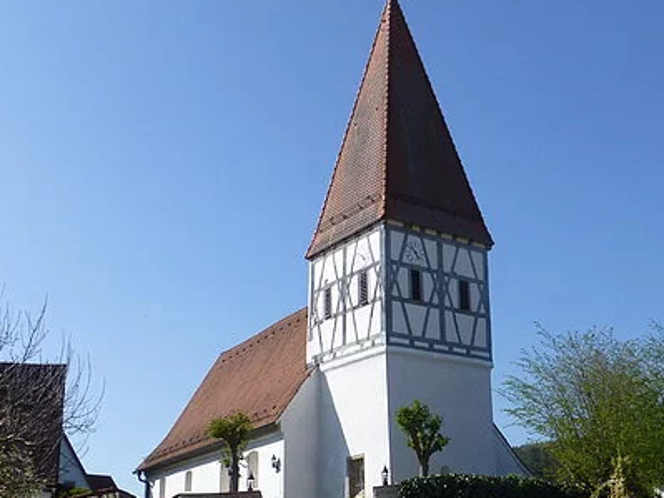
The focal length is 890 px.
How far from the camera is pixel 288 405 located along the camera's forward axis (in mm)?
26061

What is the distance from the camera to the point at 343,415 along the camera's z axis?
2547 cm

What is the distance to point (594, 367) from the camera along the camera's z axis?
70.0 feet

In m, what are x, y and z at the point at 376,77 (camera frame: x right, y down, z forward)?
(1.54, -5.82, 30.25)

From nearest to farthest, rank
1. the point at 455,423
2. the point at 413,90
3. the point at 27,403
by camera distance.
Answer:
the point at 27,403 → the point at 455,423 → the point at 413,90

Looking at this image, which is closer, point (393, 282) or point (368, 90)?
point (393, 282)

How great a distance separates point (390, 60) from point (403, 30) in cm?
220

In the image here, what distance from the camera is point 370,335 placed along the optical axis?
25184 millimetres

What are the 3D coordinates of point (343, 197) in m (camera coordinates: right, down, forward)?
(0.40, -1.66, 28.75)

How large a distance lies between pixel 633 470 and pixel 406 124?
1401 centimetres

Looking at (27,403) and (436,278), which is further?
(436,278)

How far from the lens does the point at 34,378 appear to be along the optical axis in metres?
20.7

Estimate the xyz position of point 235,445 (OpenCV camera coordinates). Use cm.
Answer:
(-225, 462, 2128)

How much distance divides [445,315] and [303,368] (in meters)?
4.98

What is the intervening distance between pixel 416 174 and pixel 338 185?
301 centimetres

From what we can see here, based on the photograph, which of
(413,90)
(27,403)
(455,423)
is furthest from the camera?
(413,90)

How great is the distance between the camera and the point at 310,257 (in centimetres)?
2906

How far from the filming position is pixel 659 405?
67.3ft

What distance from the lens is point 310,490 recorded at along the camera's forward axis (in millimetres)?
25702

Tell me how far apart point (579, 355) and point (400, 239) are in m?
6.61

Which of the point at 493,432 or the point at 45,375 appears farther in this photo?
the point at 493,432

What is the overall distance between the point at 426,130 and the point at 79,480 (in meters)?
19.4

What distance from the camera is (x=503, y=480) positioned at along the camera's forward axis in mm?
17376
